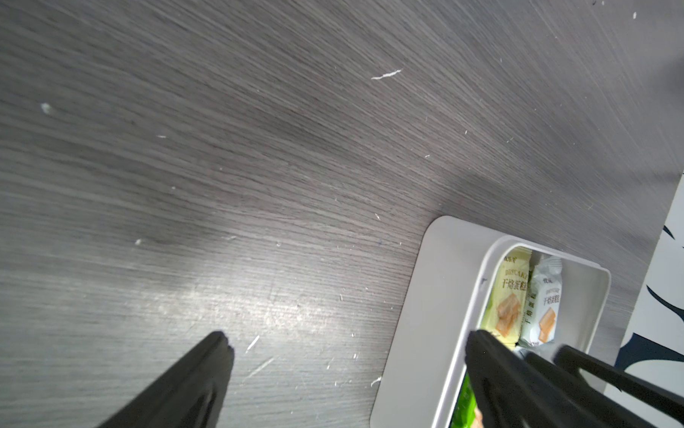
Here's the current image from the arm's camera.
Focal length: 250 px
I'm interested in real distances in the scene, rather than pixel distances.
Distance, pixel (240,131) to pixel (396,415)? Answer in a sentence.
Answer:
Going straight from pixel (240,131) to pixel (396,415) covers 20.9cm.
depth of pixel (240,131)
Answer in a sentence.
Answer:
From where the picture was taken, pixel (240,131) is about 12.6cm away.
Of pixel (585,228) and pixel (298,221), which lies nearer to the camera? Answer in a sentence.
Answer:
Comparing pixel (585,228) with pixel (298,221), the nearer to the camera is pixel (298,221).
